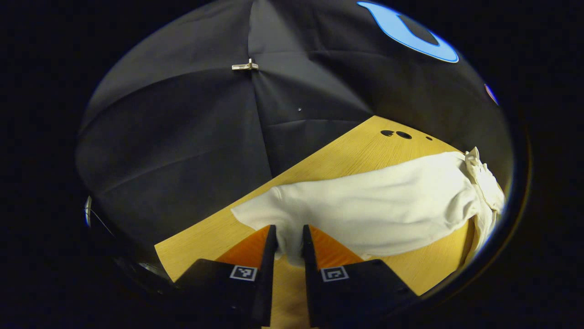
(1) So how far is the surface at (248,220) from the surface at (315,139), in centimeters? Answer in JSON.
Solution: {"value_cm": 51.7}
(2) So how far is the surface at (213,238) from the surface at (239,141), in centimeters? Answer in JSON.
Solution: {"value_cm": 40.2}
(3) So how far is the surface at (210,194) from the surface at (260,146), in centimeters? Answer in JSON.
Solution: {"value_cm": 27.6}
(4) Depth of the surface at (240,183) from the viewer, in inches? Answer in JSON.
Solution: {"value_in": 21.1}
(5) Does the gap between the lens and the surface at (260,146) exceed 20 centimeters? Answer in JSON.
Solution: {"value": true}
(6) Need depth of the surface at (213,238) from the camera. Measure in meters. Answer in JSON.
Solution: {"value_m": 0.129}
